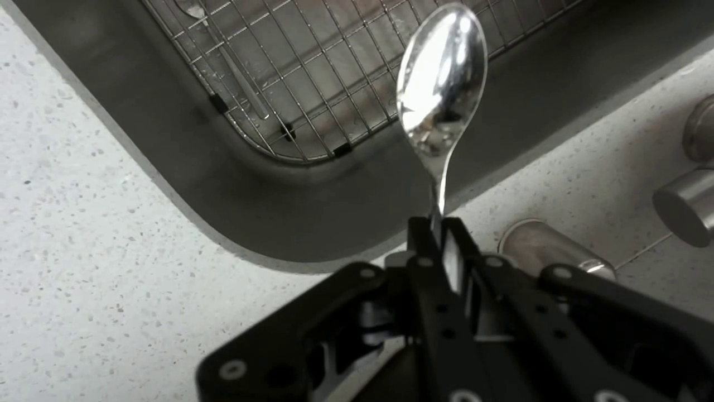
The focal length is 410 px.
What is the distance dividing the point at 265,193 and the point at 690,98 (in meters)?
0.359

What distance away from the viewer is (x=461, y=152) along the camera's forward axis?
0.364 m

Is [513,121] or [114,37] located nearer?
[114,37]

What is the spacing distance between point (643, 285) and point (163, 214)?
0.382m

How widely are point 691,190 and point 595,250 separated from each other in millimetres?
90

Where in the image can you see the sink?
[267, 207]

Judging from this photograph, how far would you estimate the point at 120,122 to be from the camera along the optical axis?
0.786ft

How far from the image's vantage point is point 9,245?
0.237 metres

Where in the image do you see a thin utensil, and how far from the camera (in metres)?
(240, 78), 0.438 metres

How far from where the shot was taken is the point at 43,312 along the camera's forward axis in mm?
254

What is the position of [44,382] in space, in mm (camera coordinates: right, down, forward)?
(-208, 118, 269)

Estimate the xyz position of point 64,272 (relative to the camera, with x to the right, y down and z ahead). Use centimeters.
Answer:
(-17.9, 4.3, 24.8)

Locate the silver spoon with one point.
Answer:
(443, 84)

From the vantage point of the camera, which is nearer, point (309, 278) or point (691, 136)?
point (309, 278)

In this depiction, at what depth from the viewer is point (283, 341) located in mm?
92

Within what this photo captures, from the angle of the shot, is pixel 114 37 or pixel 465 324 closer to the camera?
pixel 465 324

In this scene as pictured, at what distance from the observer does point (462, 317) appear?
9.4cm

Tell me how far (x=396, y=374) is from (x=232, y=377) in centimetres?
3.3

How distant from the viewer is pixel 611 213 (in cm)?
31.8

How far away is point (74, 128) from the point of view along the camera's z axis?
0.224 meters
